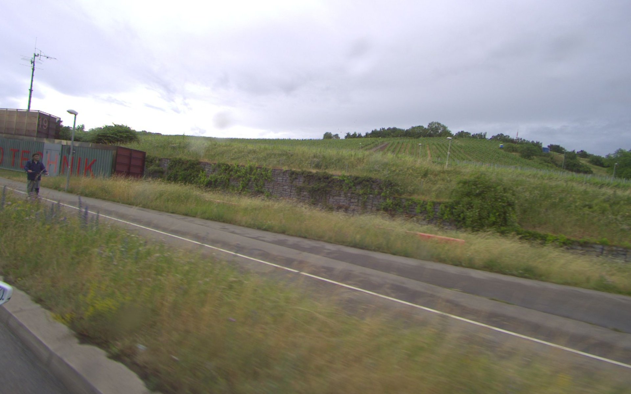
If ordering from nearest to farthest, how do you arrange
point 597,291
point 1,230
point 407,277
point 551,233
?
point 1,230 < point 407,277 < point 597,291 < point 551,233

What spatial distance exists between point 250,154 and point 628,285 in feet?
82.7

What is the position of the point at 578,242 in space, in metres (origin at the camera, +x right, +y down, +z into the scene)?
(12.00, 1.61, 14.85)

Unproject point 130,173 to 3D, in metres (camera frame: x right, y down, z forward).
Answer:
(-14.89, -2.52, 25.89)

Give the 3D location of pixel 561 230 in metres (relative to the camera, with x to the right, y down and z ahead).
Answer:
(12.39, 1.23, 16.45)

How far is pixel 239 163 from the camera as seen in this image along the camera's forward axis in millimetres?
25699

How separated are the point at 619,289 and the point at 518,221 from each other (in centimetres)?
729

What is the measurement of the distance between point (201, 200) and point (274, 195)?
6772mm

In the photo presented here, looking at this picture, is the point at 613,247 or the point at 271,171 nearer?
the point at 613,247

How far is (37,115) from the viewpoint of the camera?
27887 mm

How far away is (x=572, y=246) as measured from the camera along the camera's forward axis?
49.0ft

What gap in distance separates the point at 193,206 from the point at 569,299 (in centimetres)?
1363

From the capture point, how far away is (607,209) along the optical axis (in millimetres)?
17612

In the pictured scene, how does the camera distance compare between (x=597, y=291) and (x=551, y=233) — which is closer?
(x=597, y=291)

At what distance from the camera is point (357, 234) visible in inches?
517

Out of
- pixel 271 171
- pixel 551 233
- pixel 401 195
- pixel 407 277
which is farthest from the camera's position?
pixel 271 171

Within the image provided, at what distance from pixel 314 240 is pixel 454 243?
5.33 metres

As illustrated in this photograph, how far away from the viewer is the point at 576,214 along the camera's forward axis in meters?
17.6

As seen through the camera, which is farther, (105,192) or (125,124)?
(125,124)

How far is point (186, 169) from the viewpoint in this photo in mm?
27441

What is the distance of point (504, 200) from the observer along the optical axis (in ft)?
54.4

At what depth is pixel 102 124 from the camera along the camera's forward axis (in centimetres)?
3583

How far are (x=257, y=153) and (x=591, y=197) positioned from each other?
2424 cm
